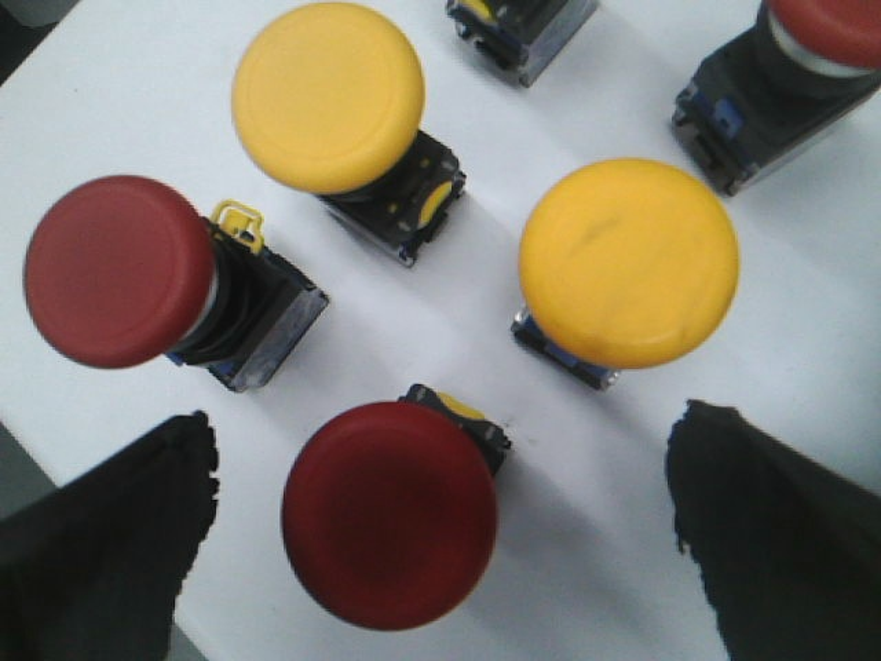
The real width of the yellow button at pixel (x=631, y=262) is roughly 38 mm.
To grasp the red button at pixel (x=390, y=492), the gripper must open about 38 mm.
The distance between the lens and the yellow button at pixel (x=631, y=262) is 118 mm.
